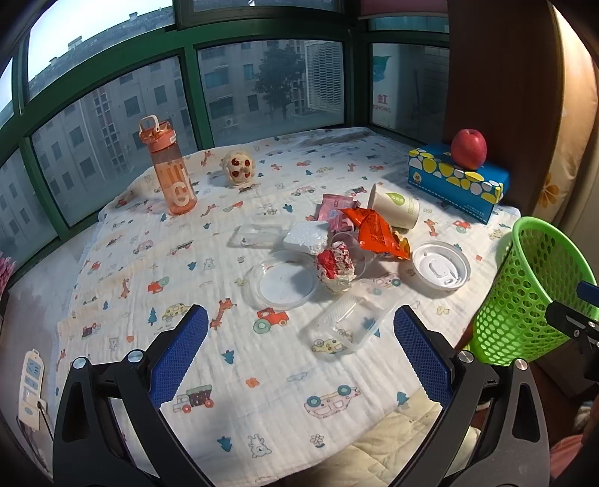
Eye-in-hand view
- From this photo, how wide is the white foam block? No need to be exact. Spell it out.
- seven centimetres
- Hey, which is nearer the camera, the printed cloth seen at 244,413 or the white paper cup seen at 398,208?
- the printed cloth
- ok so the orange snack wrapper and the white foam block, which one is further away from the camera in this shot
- the white foam block
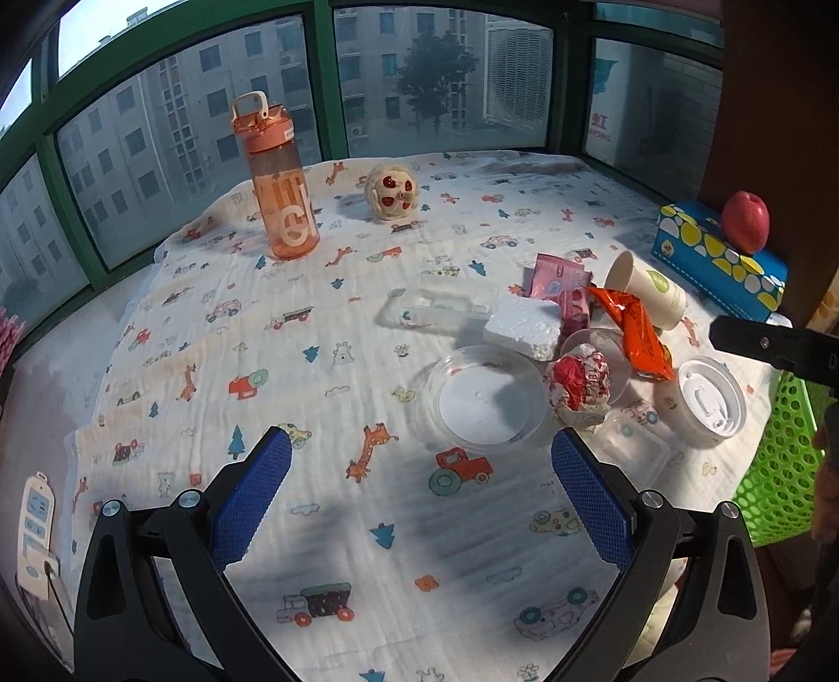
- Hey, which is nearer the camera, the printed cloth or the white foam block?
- the printed cloth
